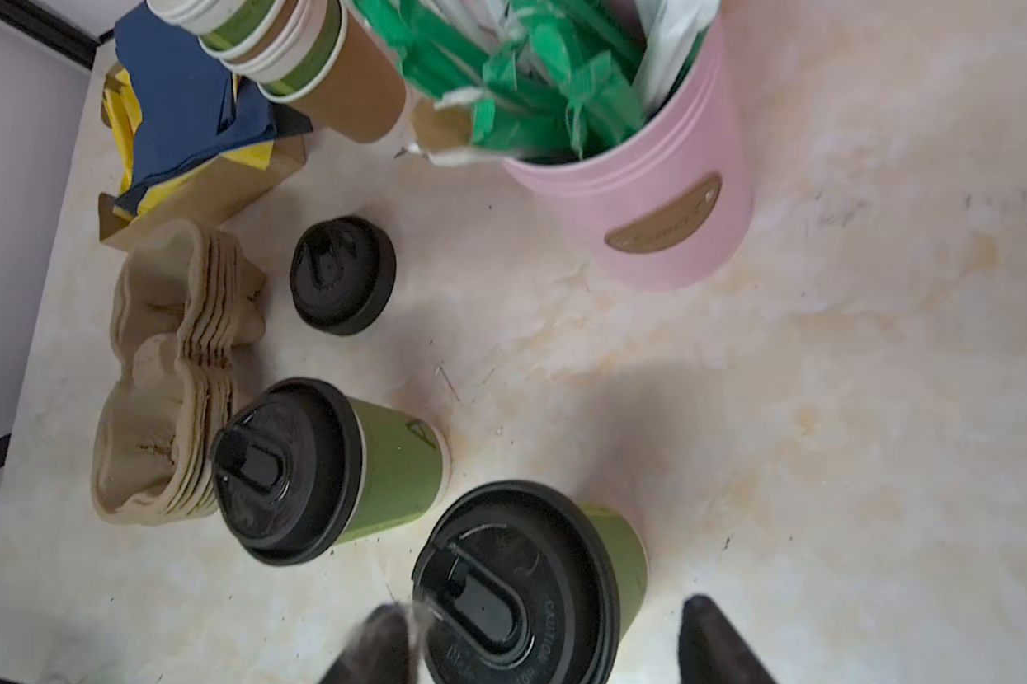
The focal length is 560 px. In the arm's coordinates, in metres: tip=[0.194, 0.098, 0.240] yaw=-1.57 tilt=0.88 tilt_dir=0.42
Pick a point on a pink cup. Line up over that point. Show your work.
Pink cup: at (654, 203)
Spot straight below the gripper: (726, 542)
Gap right in the picture ~ 0.000 m
Gap up in the picture ~ 0.131 m
Picture right, in the arm's axes = (cos(yaw), sin(yaw)) = (cos(-1.57), sin(-1.57)) = (0.001, -1.000)
Picture up, in the arm's axes = (-sin(yaw), cos(yaw)) = (1.000, 0.001)
Move = gap right * picture right + gap up * picture up = 0.000 * (0.001, -1.000) + 0.131 * (1.000, 0.001) = (0.131, 0.000) m
Target = tip + move = (0.194, 0.098) + (0.131, 0.000) = (0.325, 0.098) m
Distance to move = sqrt(0.131**2 + 0.000**2) = 0.131 m
Already lined up (within 0.02 m)? 0.131 >= 0.02, so no
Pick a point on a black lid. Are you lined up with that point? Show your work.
Black lid: at (346, 265)
Spot straight below the gripper: (726, 542)
Gap right in the picture ~ -0.251 m
Gap up in the picture ~ 0.178 m
Picture right, in the arm's axes = (cos(yaw), sin(yaw)) = (cos(-1.57), sin(-1.57)) = (0.001, -1.000)
Picture up, in the arm's axes = (-sin(yaw), cos(yaw)) = (1.000, 0.001)
Move = gap right * picture right + gap up * picture up = -0.251 * (0.001, -1.000) + 0.178 * (1.000, 0.001) = (0.178, 0.251) m
Target = tip + move = (0.194, 0.098) + (0.178, 0.251) = (0.372, 0.349) m
Distance to move = sqrt(0.178**2 + 0.251**2) = 0.308 m
Lined up (within 0.02 m)? 0.308 >= 0.02, so no
